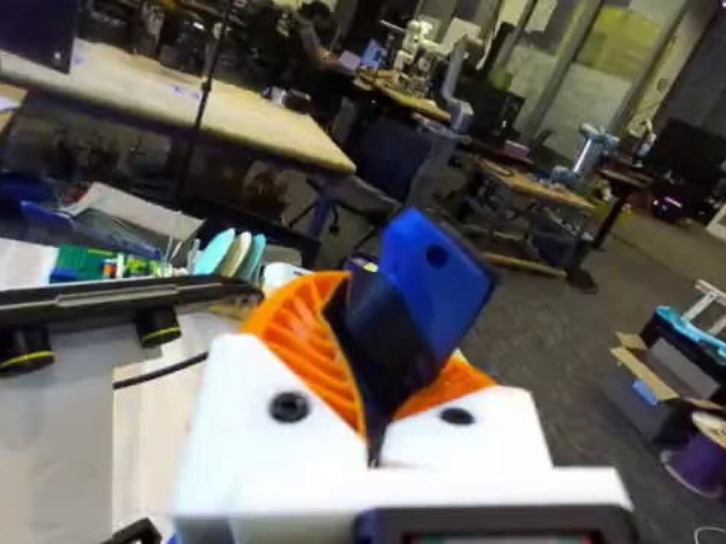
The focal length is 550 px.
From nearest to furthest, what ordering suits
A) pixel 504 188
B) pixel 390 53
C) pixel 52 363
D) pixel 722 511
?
1. pixel 52 363
2. pixel 722 511
3. pixel 504 188
4. pixel 390 53

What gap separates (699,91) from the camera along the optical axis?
21.530ft

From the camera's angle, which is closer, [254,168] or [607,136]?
[254,168]

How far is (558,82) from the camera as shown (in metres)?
6.144

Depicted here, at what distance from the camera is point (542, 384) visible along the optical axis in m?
3.086

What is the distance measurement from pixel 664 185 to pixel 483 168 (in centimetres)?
343.1

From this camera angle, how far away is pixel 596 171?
17.114 feet

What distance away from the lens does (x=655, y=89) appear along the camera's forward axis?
6492 millimetres

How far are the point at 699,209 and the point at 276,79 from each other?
5295 millimetres

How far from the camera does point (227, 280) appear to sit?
303 mm

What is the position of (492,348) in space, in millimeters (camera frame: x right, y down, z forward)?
(759, 449, 3264)

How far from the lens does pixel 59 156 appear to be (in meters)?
2.561

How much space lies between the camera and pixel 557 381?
3195 mm

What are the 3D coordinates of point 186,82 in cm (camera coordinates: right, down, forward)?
(-83.0, -89.5, 258.7)

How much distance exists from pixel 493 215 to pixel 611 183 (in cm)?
182.5

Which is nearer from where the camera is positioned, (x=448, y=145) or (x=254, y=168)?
(x=254, y=168)

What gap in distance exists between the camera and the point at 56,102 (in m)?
1.871

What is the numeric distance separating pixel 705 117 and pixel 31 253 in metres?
7.614

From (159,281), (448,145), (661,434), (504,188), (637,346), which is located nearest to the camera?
(159,281)

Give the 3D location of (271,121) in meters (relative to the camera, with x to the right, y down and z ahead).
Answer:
(-0.430, -0.708, 2.585)

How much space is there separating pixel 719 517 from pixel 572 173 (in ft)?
10.604

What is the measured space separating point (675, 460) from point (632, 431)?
0.254 m

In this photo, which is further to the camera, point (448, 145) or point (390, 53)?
point (390, 53)
